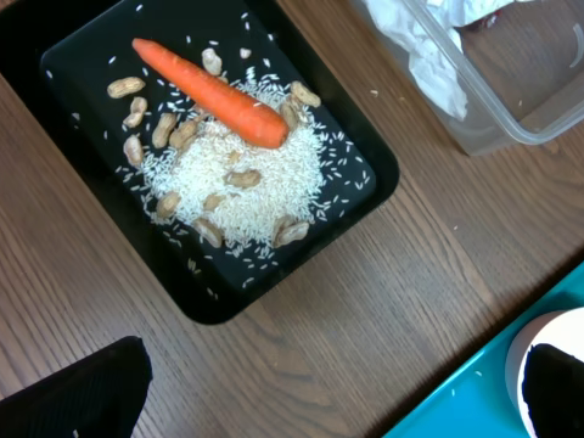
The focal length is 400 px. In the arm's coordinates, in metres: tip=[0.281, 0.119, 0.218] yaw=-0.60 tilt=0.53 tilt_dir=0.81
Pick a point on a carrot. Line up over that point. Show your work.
Carrot: at (252, 119)
Going straight down, the gripper lands at: (311, 279)
Offset right in the image: about -0.045 m
Offset up in the image: about 0.118 m
Image right, in the arm's axes = (cos(yaw), sin(yaw)) = (cos(-0.60), sin(-0.60)) = (0.825, -0.565)
Image up, in the arm's axes = (-sin(yaw), cos(yaw)) = (0.565, 0.825)
Move = offset right * image right + offset up * image up = -0.045 * (0.825, -0.565) + 0.118 * (0.565, 0.825) = (0.030, 0.123) m
Target = tip + move = (0.281, 0.119) + (0.030, 0.123) = (0.311, 0.242) m
Distance to move = sqrt(0.030^2 + 0.123^2) = 0.127 m
Lined up already (within 0.02 m)? 0.127 >= 0.02, so no
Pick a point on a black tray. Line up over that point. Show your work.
Black tray: at (29, 31)
Going straight down, the gripper lands at: (311, 279)
Offset right in the image: about -0.214 m
Offset up in the image: about 0.188 m
Image right, in the arm's axes = (cos(yaw), sin(yaw)) = (cos(-0.60), sin(-0.60)) = (0.825, -0.565)
Image up, in the arm's axes = (-sin(yaw), cos(yaw)) = (0.565, 0.825)
Move = offset right * image right + offset up * image up = -0.214 * (0.825, -0.565) + 0.188 * (0.565, 0.825) = (-0.070, 0.276) m
Target = tip + move = (0.281, 0.119) + (-0.070, 0.276) = (0.211, 0.395) m
Distance to move = sqrt((-0.070)^2 + 0.276^2) = 0.285 m
Lined up already (within 0.02 m)? 0.285 >= 0.02, so no
